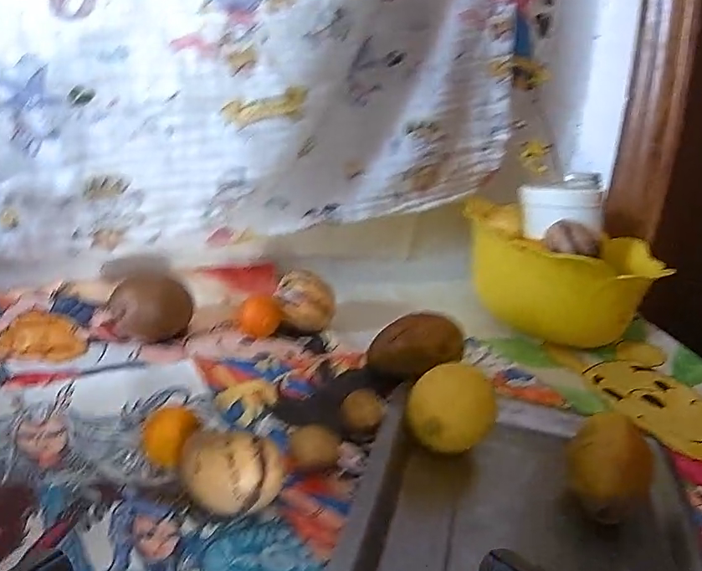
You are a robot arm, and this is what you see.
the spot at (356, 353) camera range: 19 inches
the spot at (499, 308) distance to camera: 23 inches
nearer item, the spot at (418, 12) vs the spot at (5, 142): The spot at (5, 142)
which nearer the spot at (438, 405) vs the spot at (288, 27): The spot at (438, 405)
